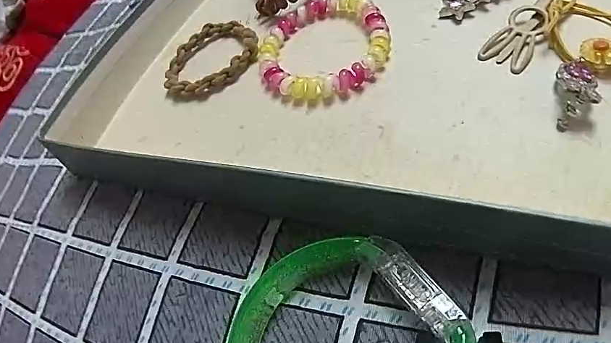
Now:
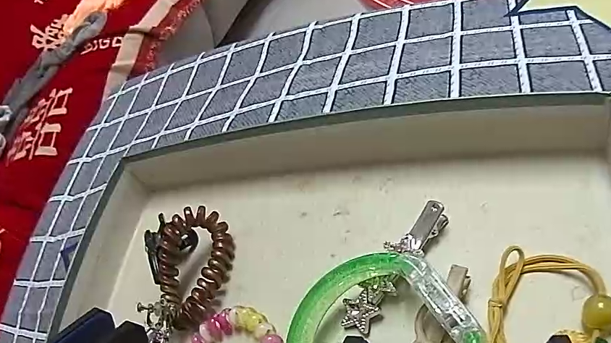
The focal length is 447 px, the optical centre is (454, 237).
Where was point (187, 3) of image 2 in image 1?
out of view
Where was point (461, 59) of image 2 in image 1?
out of view
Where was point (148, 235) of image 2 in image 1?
out of view
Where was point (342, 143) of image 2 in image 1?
out of view
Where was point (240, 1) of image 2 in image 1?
out of view
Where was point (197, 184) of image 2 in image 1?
out of view
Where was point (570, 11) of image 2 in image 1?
out of view
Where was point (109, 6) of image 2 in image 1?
out of view
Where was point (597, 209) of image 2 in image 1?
out of view
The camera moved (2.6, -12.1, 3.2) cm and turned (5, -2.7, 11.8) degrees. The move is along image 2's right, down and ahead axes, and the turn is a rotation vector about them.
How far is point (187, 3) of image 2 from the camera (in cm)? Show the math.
Same point in image 1: out of view, so can't triangulate
Depth by eye: about 96.6 cm
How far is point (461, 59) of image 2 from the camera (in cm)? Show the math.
Same point in image 1: out of view, so can't triangulate
Depth by eye: about 25.6 cm
